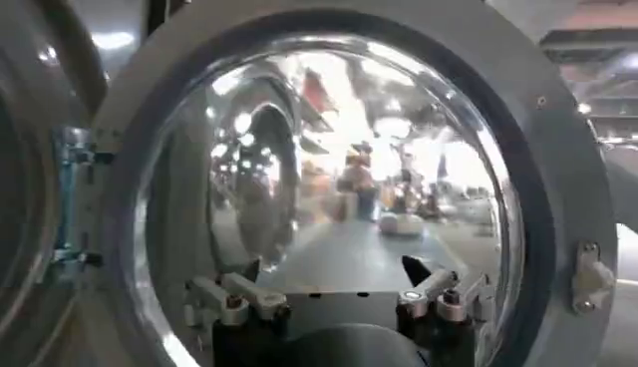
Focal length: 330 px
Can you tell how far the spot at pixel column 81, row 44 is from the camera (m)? 0.369
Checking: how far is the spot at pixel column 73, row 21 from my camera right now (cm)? 35.7
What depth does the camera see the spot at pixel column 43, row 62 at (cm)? 34.2
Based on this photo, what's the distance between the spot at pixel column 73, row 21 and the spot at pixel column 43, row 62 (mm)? 56
